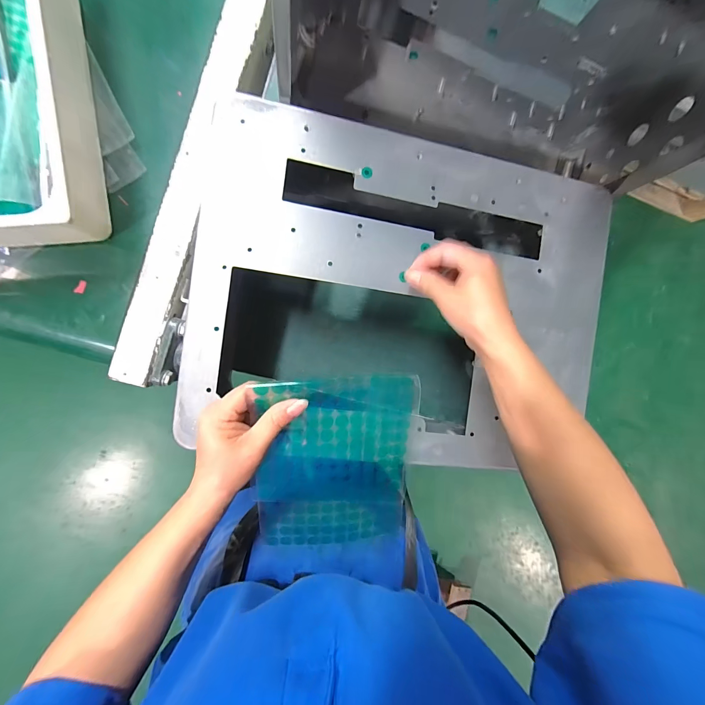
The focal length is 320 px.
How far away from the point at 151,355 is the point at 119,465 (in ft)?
3.361

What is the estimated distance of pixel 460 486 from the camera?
1350 millimetres

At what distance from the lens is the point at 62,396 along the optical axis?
4.097ft

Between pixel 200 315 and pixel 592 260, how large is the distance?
44.4cm

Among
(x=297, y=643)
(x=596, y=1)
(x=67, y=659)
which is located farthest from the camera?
(x=596, y=1)

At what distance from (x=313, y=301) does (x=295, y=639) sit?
1.167 ft

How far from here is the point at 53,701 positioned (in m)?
0.208

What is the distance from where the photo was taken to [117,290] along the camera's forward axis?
41.4cm

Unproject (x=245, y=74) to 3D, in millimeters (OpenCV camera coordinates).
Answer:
(-143, -370, 431)

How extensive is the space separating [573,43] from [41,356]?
162.2cm

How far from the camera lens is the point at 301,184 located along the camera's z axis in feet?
1.335

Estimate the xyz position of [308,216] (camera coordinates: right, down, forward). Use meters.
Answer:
(-0.044, -0.136, 0.324)

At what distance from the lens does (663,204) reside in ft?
4.678

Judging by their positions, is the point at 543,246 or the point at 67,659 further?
the point at 543,246

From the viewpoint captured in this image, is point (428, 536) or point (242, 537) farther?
point (428, 536)

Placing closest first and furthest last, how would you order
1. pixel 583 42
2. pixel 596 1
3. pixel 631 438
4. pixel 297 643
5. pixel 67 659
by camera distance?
1. pixel 297 643
2. pixel 67 659
3. pixel 596 1
4. pixel 583 42
5. pixel 631 438

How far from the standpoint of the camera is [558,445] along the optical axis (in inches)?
9.73

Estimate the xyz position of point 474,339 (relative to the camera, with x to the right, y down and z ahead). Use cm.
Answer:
(10.4, -1.1, 27.7)

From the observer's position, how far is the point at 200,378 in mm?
312

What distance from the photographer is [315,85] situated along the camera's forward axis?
0.446m

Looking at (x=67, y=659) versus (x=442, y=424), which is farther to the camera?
(x=442, y=424)

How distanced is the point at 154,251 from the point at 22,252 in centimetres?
14.9

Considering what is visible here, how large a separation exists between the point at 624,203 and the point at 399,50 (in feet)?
4.987
